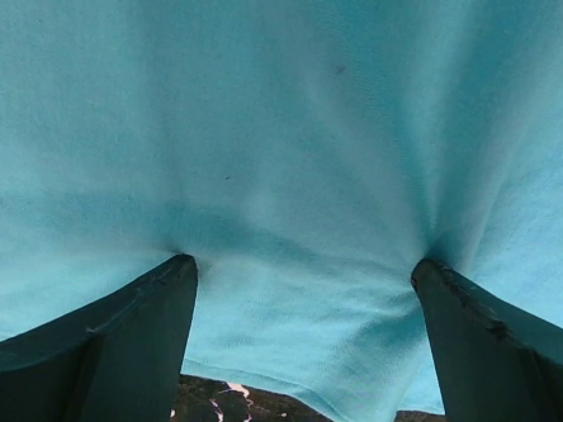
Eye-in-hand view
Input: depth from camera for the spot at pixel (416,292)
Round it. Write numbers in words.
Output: fifteen centimetres
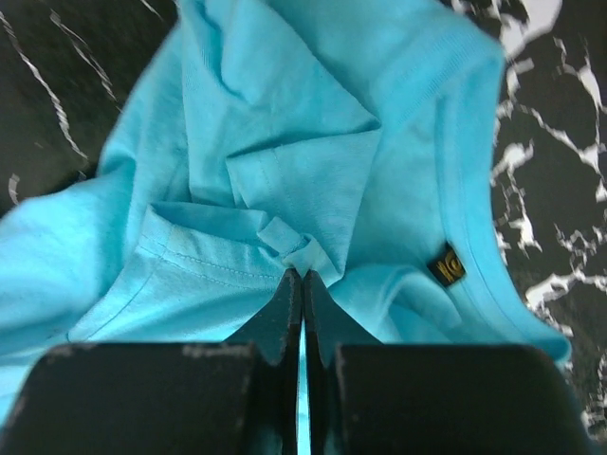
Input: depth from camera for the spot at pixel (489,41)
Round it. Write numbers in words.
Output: fourteen centimetres
